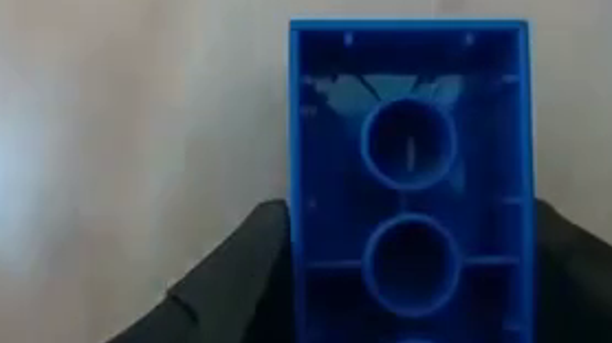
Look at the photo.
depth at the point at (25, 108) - 11.1 cm.
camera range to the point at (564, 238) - 9.1 cm.
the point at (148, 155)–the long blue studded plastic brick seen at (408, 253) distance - 4.6 cm.
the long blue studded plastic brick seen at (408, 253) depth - 9.5 cm.
